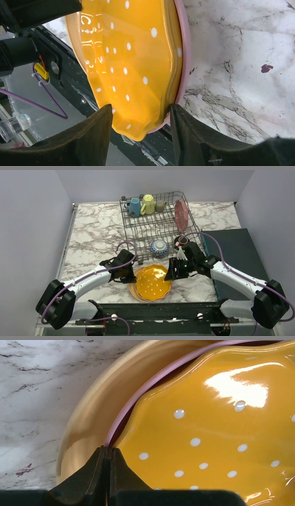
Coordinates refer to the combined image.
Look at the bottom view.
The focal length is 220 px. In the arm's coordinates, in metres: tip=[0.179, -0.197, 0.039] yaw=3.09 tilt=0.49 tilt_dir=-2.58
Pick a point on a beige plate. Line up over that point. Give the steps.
Beige plate: at (88, 408)
Spot straight below the gripper: (99, 436)
Offset right in the picture: about -0.006 m
Offset up in the picture: about 0.027 m
Picture right, in the arm's axes = (cos(yaw), sin(yaw)) = (cos(3.09), sin(3.09)) = (-0.999, 0.052)
Picture up, in the arm's axes = (-sin(yaw), cos(yaw)) = (-0.052, -0.999)
Move = offset right * picture right + offset up * picture up = -0.006 * (-0.999, 0.052) + 0.027 * (-0.052, -0.999) = (0.005, -0.027) m
New position = tip + move = (0.179, -0.197) + (0.005, -0.027) = (0.184, -0.224) m
Length of the move = sqrt(0.005^2 + (-0.027)^2) = 0.027 m
Lined up already (within 0.02 m)? 0.027 >= 0.02, so no
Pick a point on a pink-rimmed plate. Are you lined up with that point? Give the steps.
Pink-rimmed plate: at (131, 405)
Spot straight below the gripper: (99, 436)
Offset right in the picture: about 0.017 m
Offset up in the picture: about 0.031 m
Picture right, in the arm's axes = (cos(yaw), sin(yaw)) = (cos(3.09), sin(3.09)) = (-0.999, 0.052)
Picture up, in the arm's axes = (-sin(yaw), cos(yaw)) = (-0.052, -0.999)
Move = offset right * picture right + offset up * picture up = 0.017 * (-0.999, 0.052) + 0.031 * (-0.052, -0.999) = (-0.019, -0.030) m
New position = tip + move = (0.179, -0.197) + (-0.019, -0.030) = (0.160, -0.227) m
Length of the move = sqrt((-0.019)^2 + (-0.030)^2) = 0.036 m
Lined up (within 0.02 m)? 0.036 >= 0.02, so no
